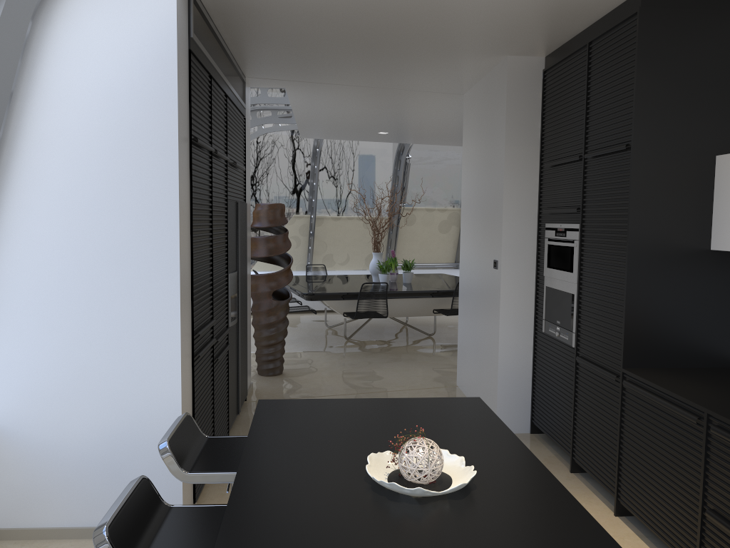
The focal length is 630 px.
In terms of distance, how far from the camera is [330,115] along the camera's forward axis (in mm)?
7569

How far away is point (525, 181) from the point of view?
15.8 ft

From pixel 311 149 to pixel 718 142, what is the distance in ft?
26.6

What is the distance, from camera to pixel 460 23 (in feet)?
13.0

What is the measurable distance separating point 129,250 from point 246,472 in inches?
63.1

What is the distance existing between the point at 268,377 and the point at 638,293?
4.16 metres

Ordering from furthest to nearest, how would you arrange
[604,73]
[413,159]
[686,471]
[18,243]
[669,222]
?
[413,159]
[604,73]
[669,222]
[18,243]
[686,471]

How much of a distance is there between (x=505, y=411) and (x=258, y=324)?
9.23 feet

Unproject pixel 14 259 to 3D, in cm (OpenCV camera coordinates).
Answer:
(-174, -7, 314)

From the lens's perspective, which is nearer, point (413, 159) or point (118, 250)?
point (118, 250)

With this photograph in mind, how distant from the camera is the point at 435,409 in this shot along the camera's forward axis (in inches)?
107

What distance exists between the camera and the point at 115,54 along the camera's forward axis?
309 cm

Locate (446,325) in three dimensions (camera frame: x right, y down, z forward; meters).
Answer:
(1.31, 0.83, 10.12)

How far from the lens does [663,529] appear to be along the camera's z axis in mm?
3125

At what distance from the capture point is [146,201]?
316 cm

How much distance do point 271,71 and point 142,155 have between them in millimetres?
2494

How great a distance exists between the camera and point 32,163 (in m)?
3.11

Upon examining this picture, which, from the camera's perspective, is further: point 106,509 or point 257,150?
point 257,150

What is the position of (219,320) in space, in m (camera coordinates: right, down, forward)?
(-1.01, 0.32, 4.39)

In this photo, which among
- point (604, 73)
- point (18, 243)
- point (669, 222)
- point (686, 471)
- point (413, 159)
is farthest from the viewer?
point (413, 159)

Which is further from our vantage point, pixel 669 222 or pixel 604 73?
pixel 604 73

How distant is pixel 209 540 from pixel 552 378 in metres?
3.28

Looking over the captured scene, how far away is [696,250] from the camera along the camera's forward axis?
3496mm
